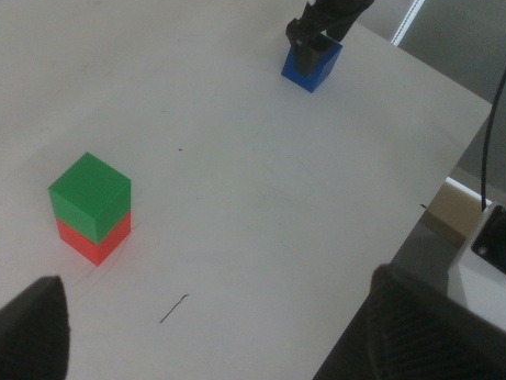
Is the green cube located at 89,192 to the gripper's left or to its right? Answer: The green cube located at 89,192? left.
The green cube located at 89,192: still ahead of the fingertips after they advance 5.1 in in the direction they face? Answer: Yes
